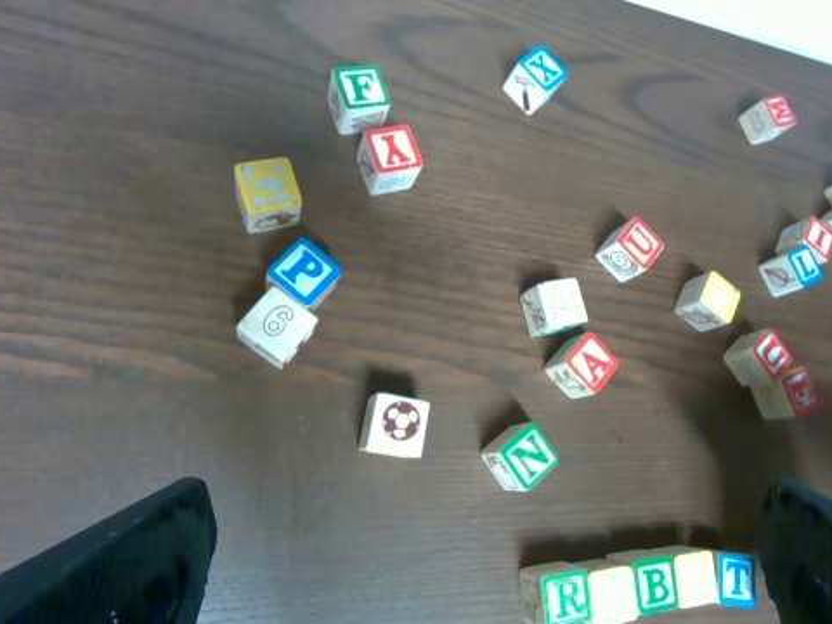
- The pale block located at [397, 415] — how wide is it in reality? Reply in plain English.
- Best guess: 3.4 cm.
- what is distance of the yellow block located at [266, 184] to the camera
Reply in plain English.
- I'd say 31.1 cm.
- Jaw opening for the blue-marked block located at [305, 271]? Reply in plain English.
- Approximately 3.2 cm.
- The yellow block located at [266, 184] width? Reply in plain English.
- About 2.9 cm across.
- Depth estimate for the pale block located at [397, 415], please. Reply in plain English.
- 30.5 cm, roughly.
